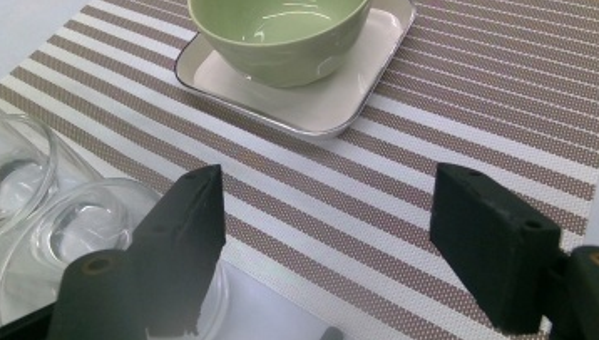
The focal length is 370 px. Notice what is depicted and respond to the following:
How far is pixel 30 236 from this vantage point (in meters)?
0.15

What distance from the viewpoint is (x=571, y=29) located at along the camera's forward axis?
0.27m

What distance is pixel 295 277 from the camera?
20.6cm

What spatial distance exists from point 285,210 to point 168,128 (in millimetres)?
114

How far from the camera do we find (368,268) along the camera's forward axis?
0.665 feet

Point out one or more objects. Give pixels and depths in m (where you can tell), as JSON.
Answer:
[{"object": "mat", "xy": [479, 74], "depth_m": 0.256}, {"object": "glass", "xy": [81, 225]}]

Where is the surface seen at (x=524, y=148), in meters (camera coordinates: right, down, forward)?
(0.139, -0.013, 0.224)

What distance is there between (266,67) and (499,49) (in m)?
0.17

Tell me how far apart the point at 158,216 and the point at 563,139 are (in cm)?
24.5

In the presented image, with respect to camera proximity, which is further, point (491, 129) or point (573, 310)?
point (491, 129)

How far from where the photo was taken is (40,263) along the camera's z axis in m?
0.17

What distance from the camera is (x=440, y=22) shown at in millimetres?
285

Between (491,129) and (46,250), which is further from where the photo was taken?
(491,129)

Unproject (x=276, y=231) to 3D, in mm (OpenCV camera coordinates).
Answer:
(-14, 37, 220)

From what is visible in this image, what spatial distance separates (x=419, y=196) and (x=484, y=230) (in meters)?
0.14

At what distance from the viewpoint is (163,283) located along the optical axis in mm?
65

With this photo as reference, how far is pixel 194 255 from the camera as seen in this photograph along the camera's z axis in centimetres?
7.5

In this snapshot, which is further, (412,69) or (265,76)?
(412,69)
